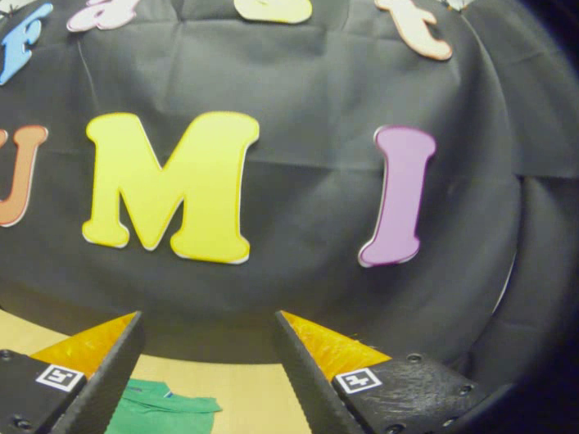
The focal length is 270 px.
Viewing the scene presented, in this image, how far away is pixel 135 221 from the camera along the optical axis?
16.59 inches

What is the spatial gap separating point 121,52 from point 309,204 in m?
0.556

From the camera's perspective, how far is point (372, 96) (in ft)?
1.628

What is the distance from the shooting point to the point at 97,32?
33.8cm

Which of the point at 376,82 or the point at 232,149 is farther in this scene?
the point at 376,82

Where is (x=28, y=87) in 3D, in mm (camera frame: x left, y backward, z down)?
(606, -307, -373)

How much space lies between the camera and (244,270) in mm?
473

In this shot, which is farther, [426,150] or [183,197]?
[426,150]

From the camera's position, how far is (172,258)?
445 mm

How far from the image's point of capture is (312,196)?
483 mm

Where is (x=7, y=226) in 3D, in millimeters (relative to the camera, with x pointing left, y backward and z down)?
(638, -333, 41)

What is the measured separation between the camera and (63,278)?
0.392 meters

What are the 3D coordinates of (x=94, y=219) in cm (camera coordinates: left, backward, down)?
(37.4, -40.2, 1.0)

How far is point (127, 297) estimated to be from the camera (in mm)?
433

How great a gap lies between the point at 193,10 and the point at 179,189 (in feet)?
1.670

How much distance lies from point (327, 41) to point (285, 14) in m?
0.130

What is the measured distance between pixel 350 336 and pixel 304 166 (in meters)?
0.469

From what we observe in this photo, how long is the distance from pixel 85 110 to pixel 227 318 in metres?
0.584

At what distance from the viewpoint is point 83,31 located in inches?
12.74

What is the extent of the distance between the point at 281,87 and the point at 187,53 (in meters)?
0.217

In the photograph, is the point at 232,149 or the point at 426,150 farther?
the point at 426,150
